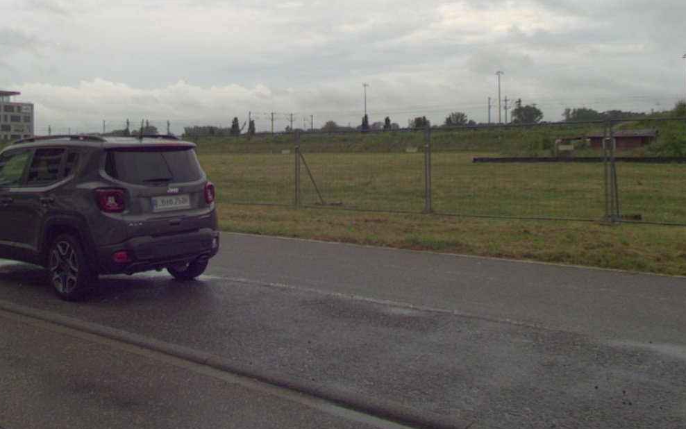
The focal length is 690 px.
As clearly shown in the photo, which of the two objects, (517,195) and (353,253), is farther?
(517,195)

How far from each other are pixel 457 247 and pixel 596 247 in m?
1.76

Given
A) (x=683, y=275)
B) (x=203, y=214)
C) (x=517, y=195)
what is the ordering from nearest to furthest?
(x=203, y=214) < (x=683, y=275) < (x=517, y=195)

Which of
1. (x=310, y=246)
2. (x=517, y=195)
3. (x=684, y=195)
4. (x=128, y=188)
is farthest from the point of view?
(x=517, y=195)

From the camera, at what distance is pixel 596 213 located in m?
14.9

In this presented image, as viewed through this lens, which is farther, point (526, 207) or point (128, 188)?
point (526, 207)

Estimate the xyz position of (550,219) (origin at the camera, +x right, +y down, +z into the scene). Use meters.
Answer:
(3.88, 0.06, 13.78)

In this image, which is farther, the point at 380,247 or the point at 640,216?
the point at 640,216

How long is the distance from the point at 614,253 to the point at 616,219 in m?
4.42

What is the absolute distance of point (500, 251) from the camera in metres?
9.59

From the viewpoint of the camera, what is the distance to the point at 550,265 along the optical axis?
8870 millimetres

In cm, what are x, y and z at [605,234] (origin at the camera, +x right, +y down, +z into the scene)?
(372, 24, 1056)

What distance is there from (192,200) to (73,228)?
1.34 m

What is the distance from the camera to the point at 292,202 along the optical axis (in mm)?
16934

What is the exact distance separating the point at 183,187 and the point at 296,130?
9.77 meters

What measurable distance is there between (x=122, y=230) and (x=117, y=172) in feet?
1.88

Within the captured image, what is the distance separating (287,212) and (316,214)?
1027 millimetres

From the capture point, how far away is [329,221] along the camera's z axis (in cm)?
1363

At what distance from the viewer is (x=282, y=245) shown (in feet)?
35.1

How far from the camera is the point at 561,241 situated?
10140 millimetres

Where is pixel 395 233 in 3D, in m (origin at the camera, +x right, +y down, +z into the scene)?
(0.79, 0.28, 11.15)

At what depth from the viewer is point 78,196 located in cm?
673

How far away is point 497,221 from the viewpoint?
12.8m
